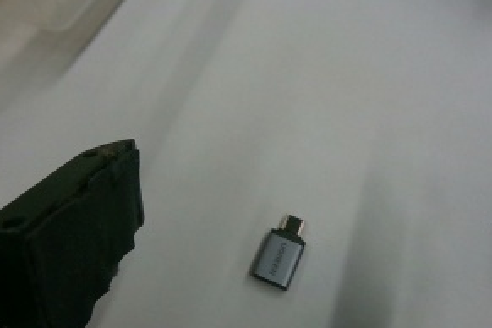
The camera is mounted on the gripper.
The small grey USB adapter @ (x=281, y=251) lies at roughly 13.5 cm from the camera.
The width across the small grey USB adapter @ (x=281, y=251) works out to 1.5 cm.
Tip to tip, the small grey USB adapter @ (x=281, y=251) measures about 2.7 cm.
